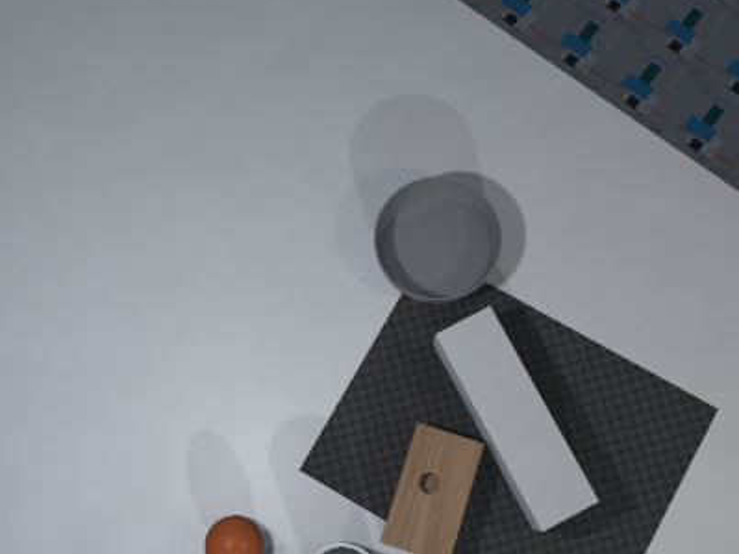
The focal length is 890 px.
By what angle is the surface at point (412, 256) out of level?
About 0 degrees
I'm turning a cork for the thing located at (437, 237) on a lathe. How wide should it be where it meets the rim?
About 0.144 meters
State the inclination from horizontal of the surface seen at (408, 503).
About 0 degrees
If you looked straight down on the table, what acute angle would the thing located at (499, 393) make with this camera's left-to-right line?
About 63 degrees
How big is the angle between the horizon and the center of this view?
About 76 degrees
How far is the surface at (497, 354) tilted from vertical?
About 90 degrees
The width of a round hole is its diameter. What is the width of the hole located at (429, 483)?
About 0.023 meters
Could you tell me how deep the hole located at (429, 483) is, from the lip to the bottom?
About 0.016 meters
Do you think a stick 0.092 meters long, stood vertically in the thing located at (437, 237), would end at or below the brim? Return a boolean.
False
